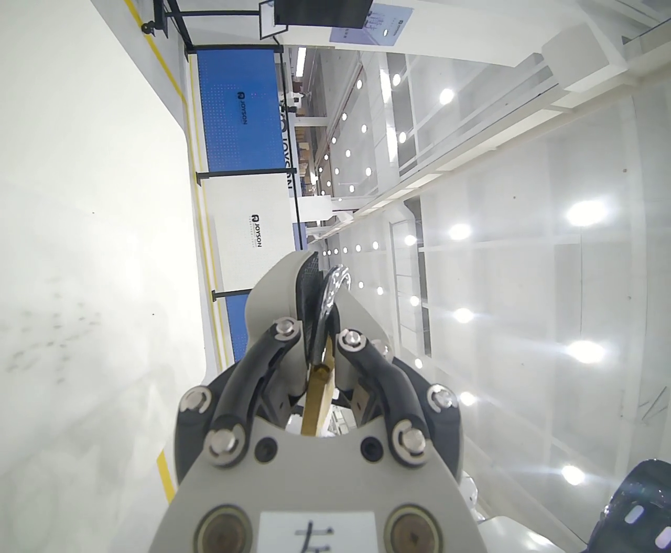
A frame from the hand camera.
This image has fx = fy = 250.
The 3D distance between point [184, 435] and point [214, 317] comes to 10.8 ft.
Relative to the camera, point [406, 191] is deeper than point [226, 307] by 9.4 ft.
Out of point [599, 263] and point [184, 435], the one further from the camera is point [599, 263].
The distance separating point [406, 191] and point [226, 307] is roughly 16.2 ft.
The Euclidean distance from point [207, 199] to point [599, 263] measures 17.9 ft.
Point [214, 317] appears at a camera distance of 10.0 ft.
